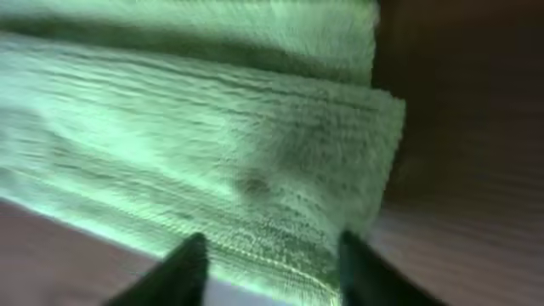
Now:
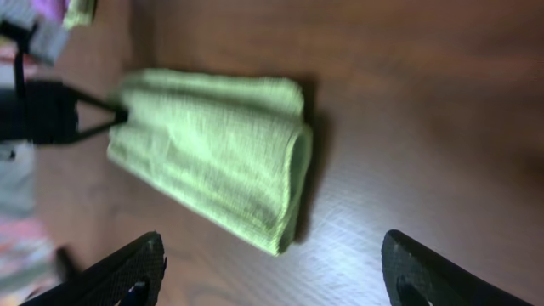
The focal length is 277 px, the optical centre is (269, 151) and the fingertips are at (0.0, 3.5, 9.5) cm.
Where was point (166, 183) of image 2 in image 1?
[57, 207]
